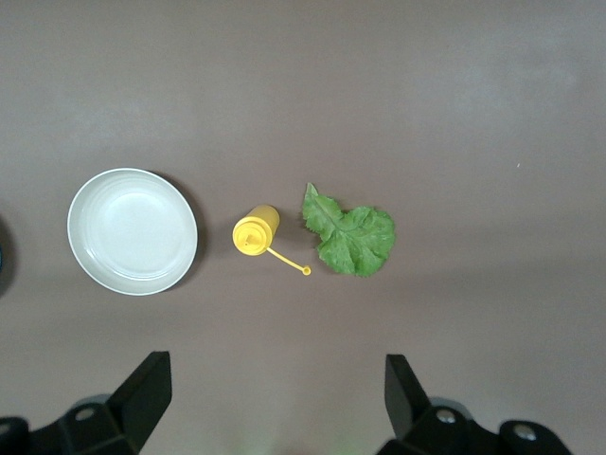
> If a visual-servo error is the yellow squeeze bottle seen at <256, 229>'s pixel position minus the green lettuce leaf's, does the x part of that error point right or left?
left
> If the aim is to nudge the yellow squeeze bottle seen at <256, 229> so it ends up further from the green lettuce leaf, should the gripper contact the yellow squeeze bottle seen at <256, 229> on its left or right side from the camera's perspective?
right
